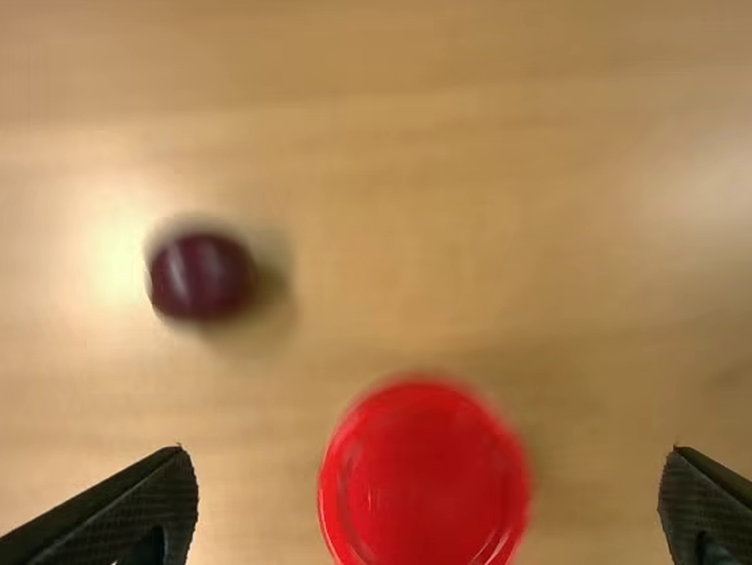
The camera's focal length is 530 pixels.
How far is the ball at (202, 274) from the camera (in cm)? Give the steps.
Real span ~ 4.5 cm
Endpoints: (202, 232), (202, 323)
Span in the image = 323 - 232 = 91 px
Depth = focal length * real span / span in the image = 530 * 4.5 / 91 = 26.2 cm
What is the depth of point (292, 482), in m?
0.263
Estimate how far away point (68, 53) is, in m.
0.339
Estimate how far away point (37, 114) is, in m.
0.324
